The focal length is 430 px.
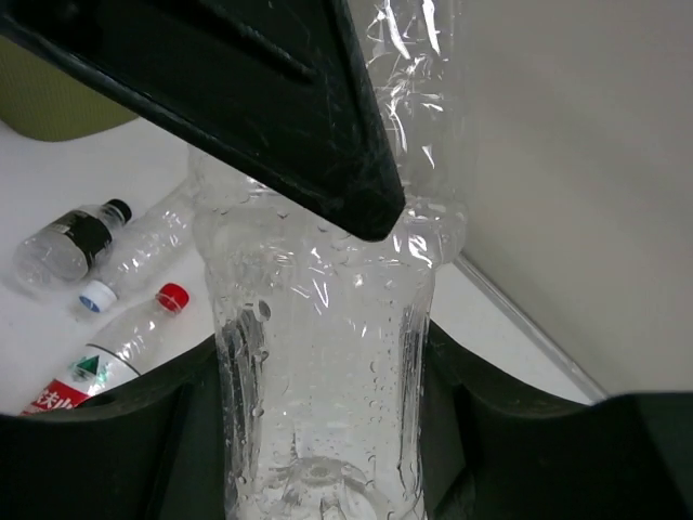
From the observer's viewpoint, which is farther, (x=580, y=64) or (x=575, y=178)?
(x=575, y=178)

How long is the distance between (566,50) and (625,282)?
31.5 cm

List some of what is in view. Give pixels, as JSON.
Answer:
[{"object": "bottle", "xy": [319, 358]}]

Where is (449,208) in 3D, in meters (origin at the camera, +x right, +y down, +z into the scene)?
(0.170, -0.092, 0.721)

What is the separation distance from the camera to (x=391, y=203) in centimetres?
8.9

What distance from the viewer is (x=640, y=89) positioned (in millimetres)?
481

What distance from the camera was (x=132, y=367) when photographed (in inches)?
15.26

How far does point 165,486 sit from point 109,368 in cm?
36.1

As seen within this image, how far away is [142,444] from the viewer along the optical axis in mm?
63

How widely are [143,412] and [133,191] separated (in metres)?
0.57

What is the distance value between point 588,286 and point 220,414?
0.65m

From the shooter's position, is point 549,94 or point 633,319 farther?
point 633,319

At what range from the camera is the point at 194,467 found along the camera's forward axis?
0.08 metres

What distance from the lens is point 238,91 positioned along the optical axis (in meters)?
0.08

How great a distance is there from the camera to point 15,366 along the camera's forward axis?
0.41m

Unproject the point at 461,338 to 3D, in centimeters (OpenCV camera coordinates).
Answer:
(16.3, 10.9, 61.7)

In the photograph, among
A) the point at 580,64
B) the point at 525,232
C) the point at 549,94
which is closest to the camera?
the point at 580,64

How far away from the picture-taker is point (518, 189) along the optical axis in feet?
2.07
